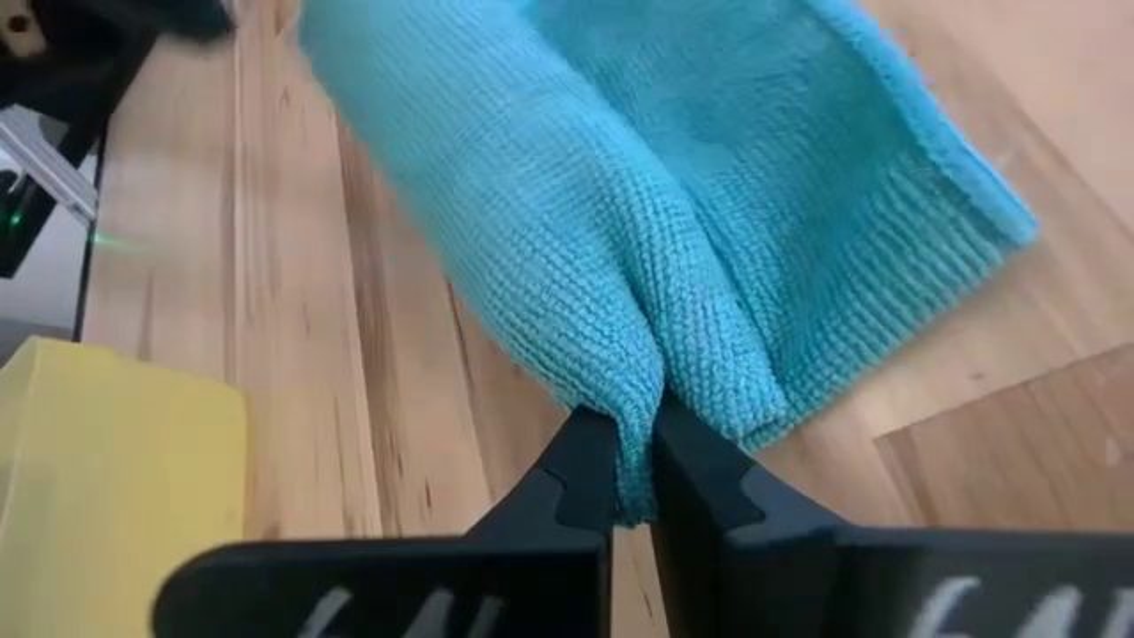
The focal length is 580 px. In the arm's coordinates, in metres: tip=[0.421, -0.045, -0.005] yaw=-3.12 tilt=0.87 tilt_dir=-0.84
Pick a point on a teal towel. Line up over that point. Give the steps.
Teal towel: pixel (660, 362)
Going straight down, the gripper lands at: (656, 421)
Offset right in the picture ≈ 0.009 m
Offset up in the picture ≈ 0.010 m
Picture right, in the arm's axes = (cos(yaw), sin(yaw)) = (cos(-3.12), sin(-3.12)) = (-1.000, -0.022)
Picture up, in the arm's axes = (-sin(yaw), cos(yaw)) = (0.022, -1.000)
Move = offset right × picture right + offset up × picture up = 0.009 × (-1.000, -0.022) + 0.010 × (0.022, -1.000) = (-0.009, -0.010) m
New position = tip + move = (0.421, -0.045) + (-0.009, -0.010) = (0.412, -0.055) m
Distance to move = √((-0.009)² + (-0.010)²) = 0.013 m
Already lined up (within 0.02 m)? 0.013 < 0.02, so yes
